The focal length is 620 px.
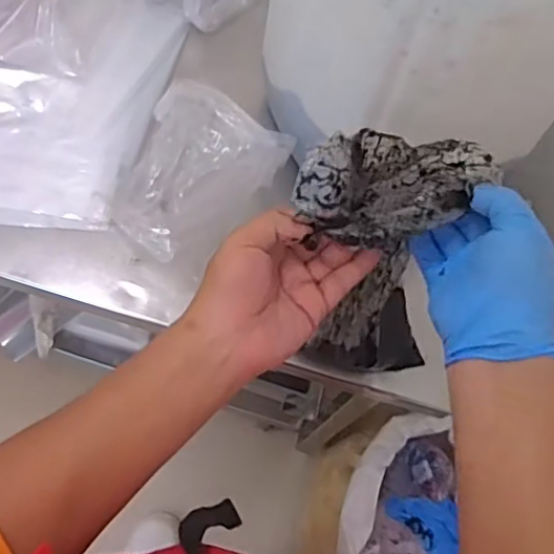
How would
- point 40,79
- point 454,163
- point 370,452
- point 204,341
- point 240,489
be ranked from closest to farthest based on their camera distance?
point 204,341 < point 454,163 < point 40,79 < point 370,452 < point 240,489

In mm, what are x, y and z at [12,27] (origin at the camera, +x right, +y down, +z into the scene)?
(-340, -320, 733)

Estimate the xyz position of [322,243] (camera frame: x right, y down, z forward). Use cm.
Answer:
(2.9, -2.6, 45.4)

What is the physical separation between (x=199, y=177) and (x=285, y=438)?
0.934 metres

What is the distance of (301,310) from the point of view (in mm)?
438

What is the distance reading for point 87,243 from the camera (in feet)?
2.276

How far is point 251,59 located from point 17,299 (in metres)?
0.781

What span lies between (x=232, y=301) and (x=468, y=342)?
14.6 centimetres

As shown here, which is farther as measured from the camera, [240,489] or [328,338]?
[240,489]

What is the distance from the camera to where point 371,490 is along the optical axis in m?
0.978

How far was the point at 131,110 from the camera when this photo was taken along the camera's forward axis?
0.753 meters

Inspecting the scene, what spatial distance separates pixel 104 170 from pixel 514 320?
515 millimetres

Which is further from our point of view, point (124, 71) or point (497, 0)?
point (124, 71)

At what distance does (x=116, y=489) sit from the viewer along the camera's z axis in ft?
1.307

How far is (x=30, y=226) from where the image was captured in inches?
26.94

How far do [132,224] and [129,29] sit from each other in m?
0.339

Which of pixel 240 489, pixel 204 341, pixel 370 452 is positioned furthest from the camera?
pixel 240 489

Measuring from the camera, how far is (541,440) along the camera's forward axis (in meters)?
0.384

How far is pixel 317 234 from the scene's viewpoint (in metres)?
0.438

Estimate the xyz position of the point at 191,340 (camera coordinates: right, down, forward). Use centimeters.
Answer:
(-5.7, 3.9, 39.8)

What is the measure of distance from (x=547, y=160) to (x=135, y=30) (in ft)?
2.547

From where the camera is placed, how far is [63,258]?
27.21 inches
